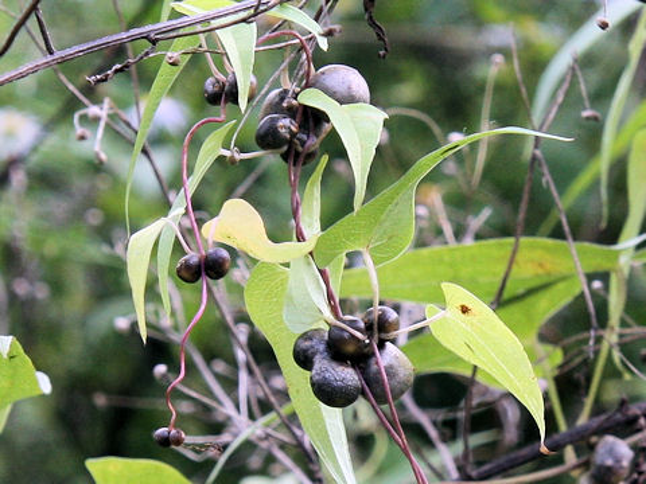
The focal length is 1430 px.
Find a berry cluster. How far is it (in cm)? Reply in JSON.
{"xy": [353, 355], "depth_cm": 27.6}
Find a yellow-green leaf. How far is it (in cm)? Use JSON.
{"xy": [154, 104], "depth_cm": 30.0}
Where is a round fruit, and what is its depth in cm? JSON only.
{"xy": [393, 374], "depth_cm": 27.7}
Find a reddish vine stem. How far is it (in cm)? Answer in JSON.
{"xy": [201, 261], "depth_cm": 27.6}
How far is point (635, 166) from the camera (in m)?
0.423
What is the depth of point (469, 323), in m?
0.279
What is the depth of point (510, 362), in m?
0.276
